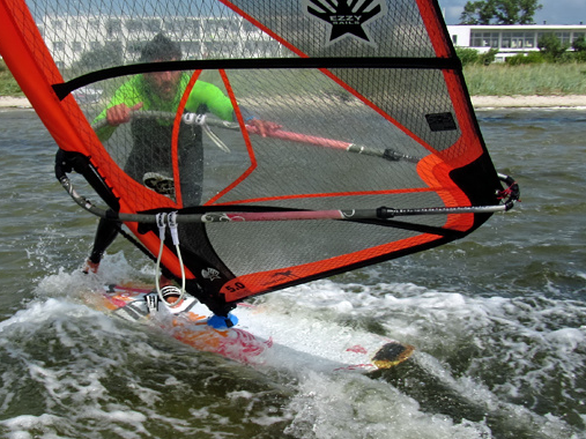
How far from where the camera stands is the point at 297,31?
2.60 meters

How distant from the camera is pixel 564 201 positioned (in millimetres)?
8159

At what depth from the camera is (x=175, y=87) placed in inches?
118

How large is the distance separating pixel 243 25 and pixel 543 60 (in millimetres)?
33579

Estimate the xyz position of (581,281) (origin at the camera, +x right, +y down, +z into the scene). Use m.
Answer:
(2.03, 0.44, 5.24)

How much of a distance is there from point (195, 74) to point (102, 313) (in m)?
1.97

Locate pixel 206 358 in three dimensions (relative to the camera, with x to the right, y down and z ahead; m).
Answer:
(-0.47, 0.75, 3.77)

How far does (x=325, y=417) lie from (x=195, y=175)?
1264 mm

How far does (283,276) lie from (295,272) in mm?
66

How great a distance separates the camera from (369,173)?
307 centimetres

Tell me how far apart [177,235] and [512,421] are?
1696 millimetres

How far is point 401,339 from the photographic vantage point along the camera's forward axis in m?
4.15

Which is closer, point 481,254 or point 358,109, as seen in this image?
point 358,109

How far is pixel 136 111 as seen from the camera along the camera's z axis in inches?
121

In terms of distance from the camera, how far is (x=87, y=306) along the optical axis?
14.3 ft

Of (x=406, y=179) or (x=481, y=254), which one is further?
(x=481, y=254)

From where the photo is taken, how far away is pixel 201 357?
3785 millimetres

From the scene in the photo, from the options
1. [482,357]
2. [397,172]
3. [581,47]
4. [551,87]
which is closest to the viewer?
[397,172]

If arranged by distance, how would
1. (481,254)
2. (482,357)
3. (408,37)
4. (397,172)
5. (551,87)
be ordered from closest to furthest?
1. (408,37)
2. (397,172)
3. (482,357)
4. (481,254)
5. (551,87)

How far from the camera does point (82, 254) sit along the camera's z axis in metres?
5.77

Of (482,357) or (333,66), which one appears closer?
(333,66)

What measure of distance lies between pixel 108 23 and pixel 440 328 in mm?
2645

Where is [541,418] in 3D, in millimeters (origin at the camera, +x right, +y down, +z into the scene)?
(1085, 879, 3223)
